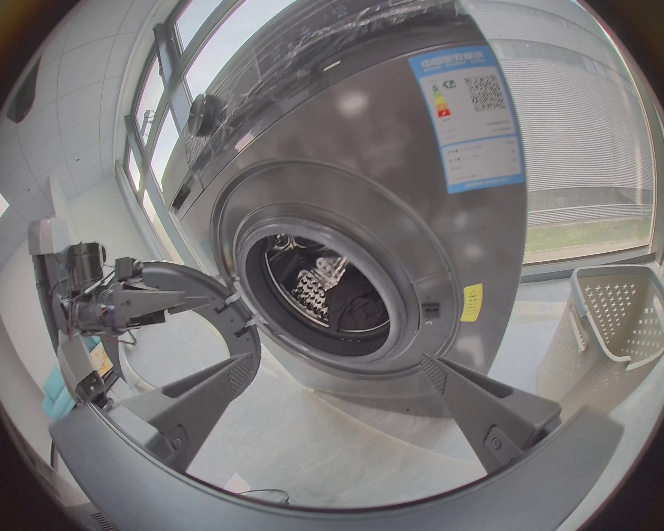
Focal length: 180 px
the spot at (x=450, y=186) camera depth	118 mm
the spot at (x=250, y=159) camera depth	174 mm
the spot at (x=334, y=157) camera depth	142 mm
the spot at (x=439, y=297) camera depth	181 mm
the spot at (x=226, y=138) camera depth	163 mm
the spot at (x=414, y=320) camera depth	218 mm
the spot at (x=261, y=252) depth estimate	344 mm
